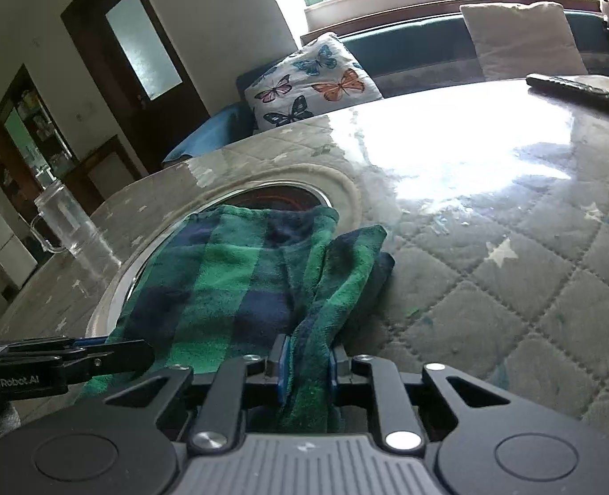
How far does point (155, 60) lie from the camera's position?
2263mm

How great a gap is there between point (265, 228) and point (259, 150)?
29.8 cm

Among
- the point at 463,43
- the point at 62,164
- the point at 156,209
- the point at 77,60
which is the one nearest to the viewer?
the point at 156,209

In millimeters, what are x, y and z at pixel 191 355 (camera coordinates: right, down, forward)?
(-61, 57, 163)

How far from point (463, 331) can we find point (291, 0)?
2.392 metres

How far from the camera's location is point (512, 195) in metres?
0.218

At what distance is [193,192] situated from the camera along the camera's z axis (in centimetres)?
48.6

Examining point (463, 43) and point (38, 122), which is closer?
point (463, 43)

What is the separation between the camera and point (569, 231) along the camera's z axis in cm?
17.0

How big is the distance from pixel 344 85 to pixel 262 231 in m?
1.424

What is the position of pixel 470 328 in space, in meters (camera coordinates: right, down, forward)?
(0.088, 0.042, 0.156)

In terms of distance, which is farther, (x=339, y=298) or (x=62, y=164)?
(x=62, y=164)

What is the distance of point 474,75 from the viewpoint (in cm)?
138.4

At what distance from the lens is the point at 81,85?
2.126 metres

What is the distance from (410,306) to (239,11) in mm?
2130

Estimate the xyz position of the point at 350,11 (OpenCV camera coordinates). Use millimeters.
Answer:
(330, -1720, 1939)

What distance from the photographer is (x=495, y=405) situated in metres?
0.068

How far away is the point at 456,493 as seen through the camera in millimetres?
40

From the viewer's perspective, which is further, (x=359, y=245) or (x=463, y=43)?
(x=463, y=43)

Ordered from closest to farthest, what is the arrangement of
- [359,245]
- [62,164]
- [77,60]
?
[359,245]
[77,60]
[62,164]

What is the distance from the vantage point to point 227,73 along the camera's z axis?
1.930 m

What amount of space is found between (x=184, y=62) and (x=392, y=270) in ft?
7.619

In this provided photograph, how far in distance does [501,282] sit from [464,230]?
0.054 meters
